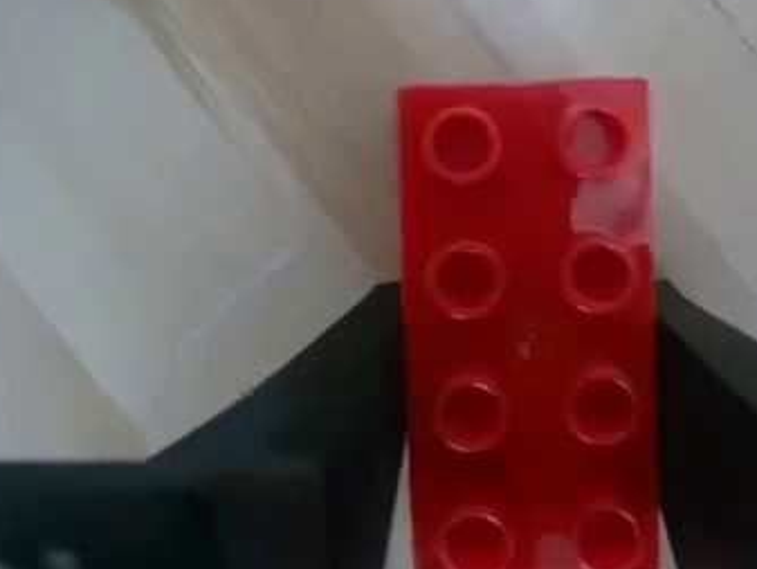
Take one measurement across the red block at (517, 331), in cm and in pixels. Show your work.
Actual span ~ 3.0 cm
Endpoints: (406, 334), (653, 328)
Span in pixels = sqrt((653 - 406)**2 + (334 - 328)**2) = 247 px
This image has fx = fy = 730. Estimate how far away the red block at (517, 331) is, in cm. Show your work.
Distance from the camera = focal length * actual span / span in pixels = 730 * 3.0 / 247 = 8.9 cm
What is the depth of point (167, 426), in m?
0.111
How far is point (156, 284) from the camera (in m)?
0.109
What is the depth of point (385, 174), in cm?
10.9
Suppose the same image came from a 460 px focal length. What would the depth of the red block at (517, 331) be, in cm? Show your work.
Distance from the camera = focal length * actual span / span in pixels = 460 * 3.0 / 247 = 5.6 cm
